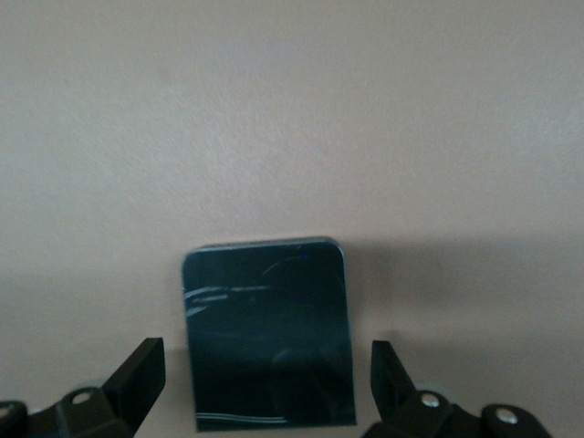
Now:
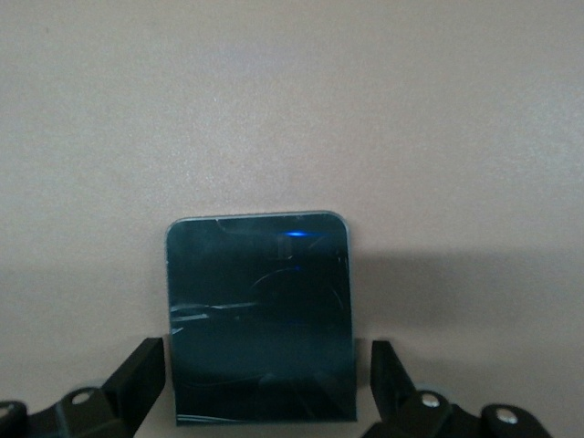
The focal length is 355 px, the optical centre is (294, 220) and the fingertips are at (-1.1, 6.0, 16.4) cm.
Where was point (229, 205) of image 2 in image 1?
[236, 232]
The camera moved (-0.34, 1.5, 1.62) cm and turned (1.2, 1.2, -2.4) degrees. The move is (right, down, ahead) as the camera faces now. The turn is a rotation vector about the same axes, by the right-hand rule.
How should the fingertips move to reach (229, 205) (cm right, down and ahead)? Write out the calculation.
In image 1: (236, 232)
Lens distortion: small
With the camera's turn undone = (236, 232) rotated by (-1.2, -1.2, 2.4) degrees = (228, 237)
Shift in y = 237 - 205 = 32 px
Pixels from centre = 237 - 220 = 17 px
Depth = (focal length · move down - pixels from centre · move ahead) / shift = (355 · 1.5 - 17 · 1.62) / 32 = (532.5 - 27.54) / 32 = 504.96 / 32 = 15.8 cm
Right of the camera = (x - centre x) · depth / focal length = (229 - 294) · 15.8 / 355 = -2.9 cm
Down from the camera = (y - centre y) · depth / focal length = (205 - 220) · 15.8 / 355 = -0.7 cm
Offset = (right, down, depth) - fingertips = (-2.9, -0.7, 15.8) - (-1.1, 6.0, 16.4) = (-1.8, -6.7, -0.6) cm
Would the fingertips close on that exact spot? no
